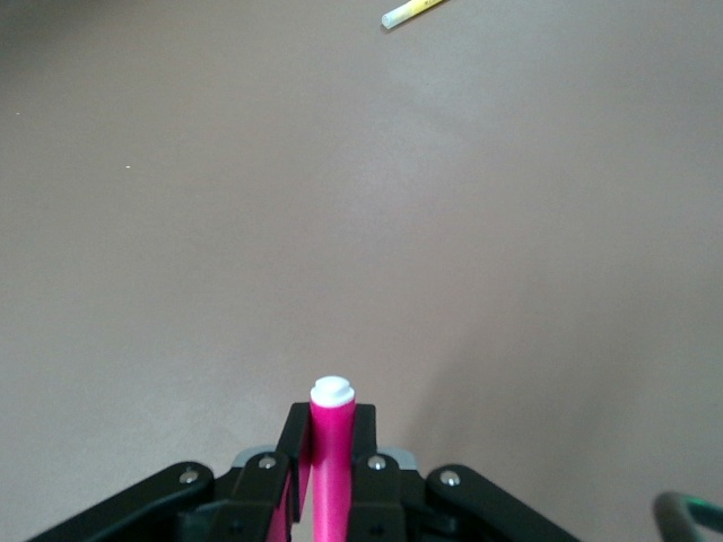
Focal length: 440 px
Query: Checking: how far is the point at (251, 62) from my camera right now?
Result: The depth of the point at (251, 62) is 0.474 metres.
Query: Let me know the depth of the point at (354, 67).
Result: The z-distance from the camera to the point at (354, 67) is 0.478 metres.
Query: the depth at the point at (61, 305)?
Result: In camera coordinates, the point at (61, 305) has a depth of 0.366 metres.
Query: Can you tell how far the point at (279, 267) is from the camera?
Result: Relative to the camera, the point at (279, 267) sits at a depth of 0.389 metres.
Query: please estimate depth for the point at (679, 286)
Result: The point at (679, 286) lies at roughly 0.399 metres from the camera.
